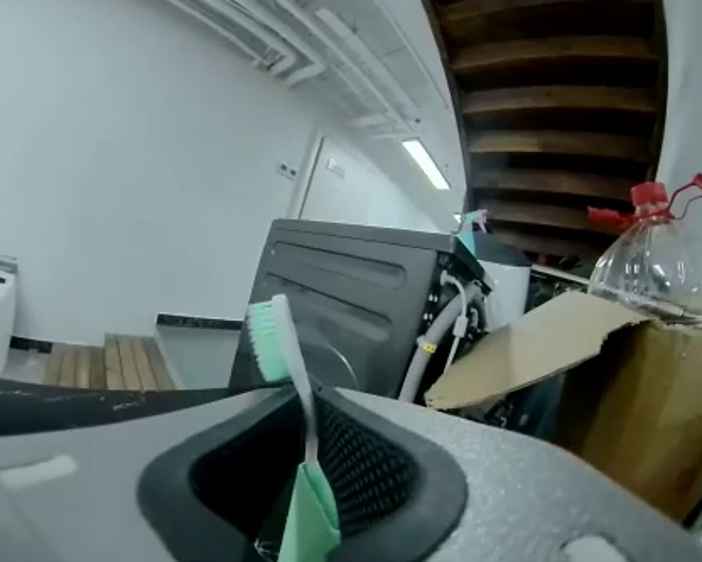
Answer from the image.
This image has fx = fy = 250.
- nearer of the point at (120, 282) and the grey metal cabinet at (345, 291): The grey metal cabinet at (345, 291)
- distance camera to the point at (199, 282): 1.7 m
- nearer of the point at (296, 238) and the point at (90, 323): The point at (296, 238)
